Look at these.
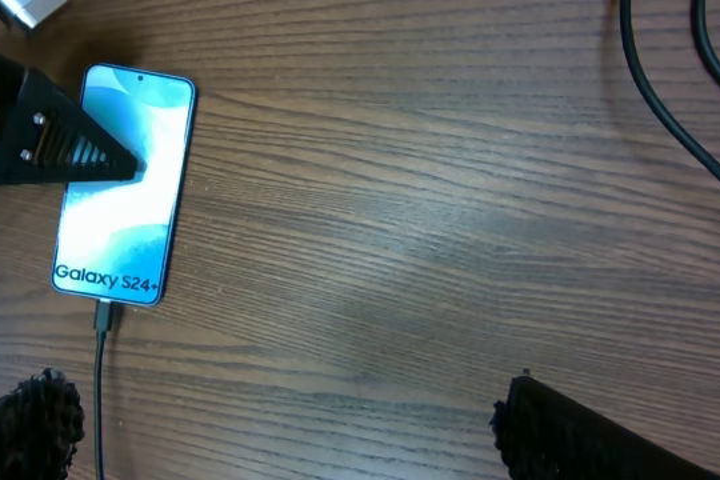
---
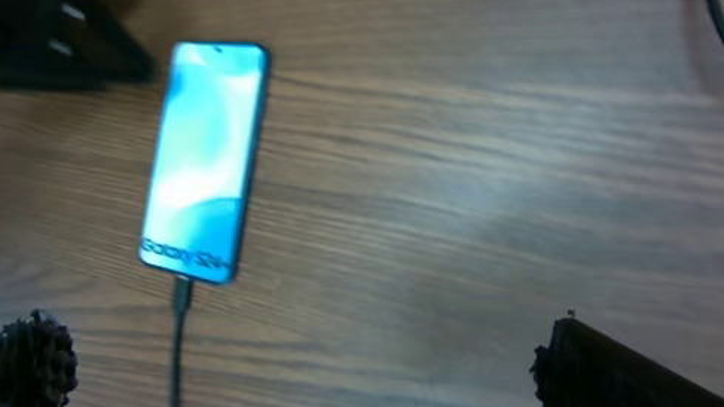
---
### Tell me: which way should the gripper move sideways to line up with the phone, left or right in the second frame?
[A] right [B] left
B

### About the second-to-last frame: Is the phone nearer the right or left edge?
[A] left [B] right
A

